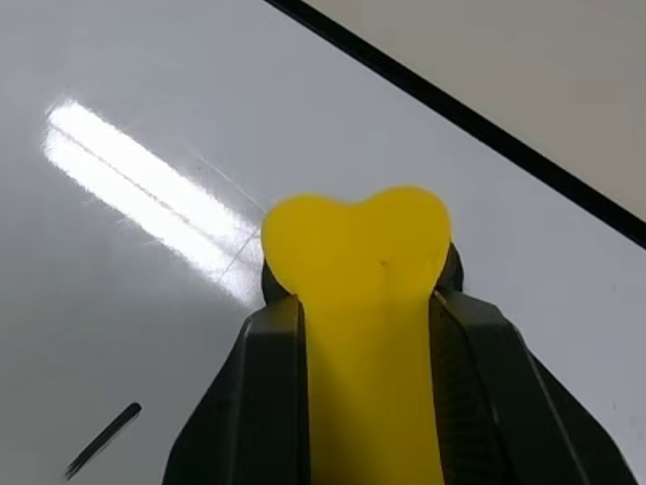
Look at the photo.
The distance from the camera to the yellow eraser located at (x=360, y=260) is 10 cm.
Of the drawings located at (x=103, y=440) and point (x=361, y=421), the more distant from the viewpoint is the drawings located at (x=103, y=440).
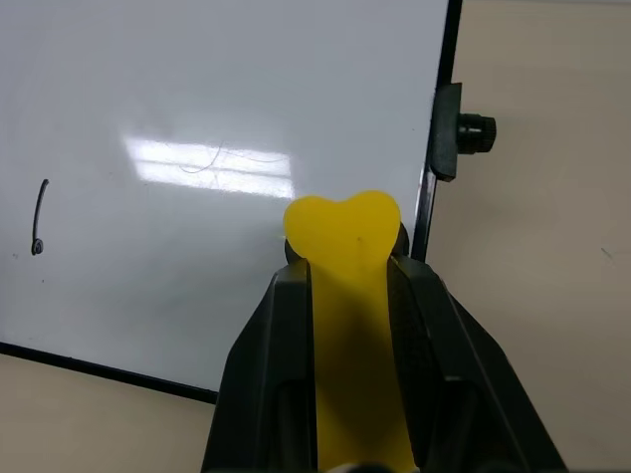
The distance from the camera to the small black knob located at (x=473, y=128) is 11 cm.
Of point (x=153, y=96) and the yellow eraser located at (x=344, y=267), the more distant from the viewpoint is point (x=153, y=96).
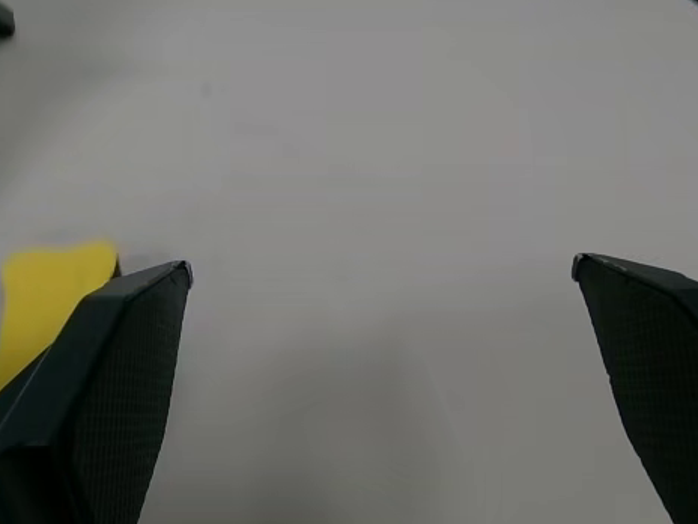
The distance from the camera to the eraser located at (x=39, y=312) is 16 cm.
Of point (x=121, y=497) and point (x=15, y=335), the more distant from the viewpoint is point (x=15, y=335).
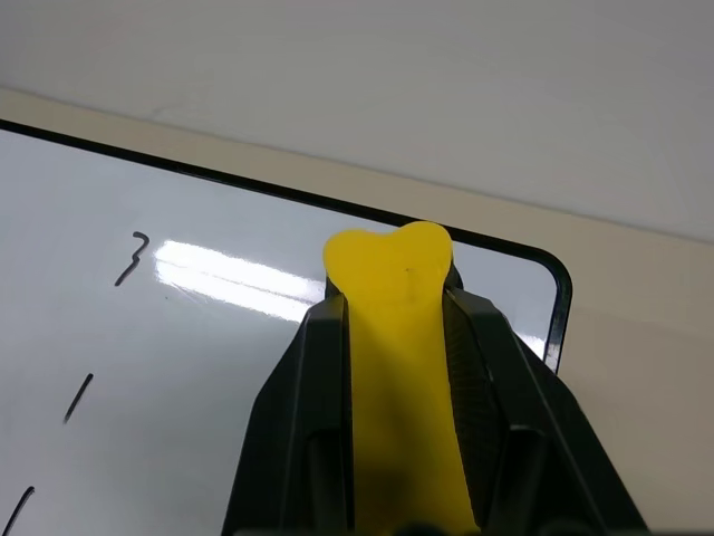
The distance from the camera to the yellow eraser located at (x=396, y=324) is 10 cm.
Of point (x=258, y=453) and point (x=385, y=475), the more distant from the viewpoint is point (x=385, y=475).
